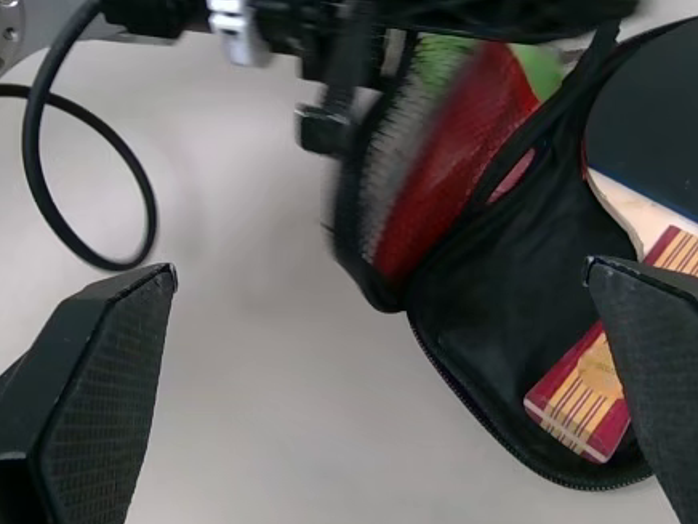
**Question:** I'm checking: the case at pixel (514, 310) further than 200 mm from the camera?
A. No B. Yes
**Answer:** B

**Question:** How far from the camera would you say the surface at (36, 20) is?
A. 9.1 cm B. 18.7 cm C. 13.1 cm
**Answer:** B

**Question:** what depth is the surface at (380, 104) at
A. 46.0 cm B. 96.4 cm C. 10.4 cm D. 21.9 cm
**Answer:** D

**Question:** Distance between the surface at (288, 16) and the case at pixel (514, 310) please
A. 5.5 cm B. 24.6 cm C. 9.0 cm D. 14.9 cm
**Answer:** D

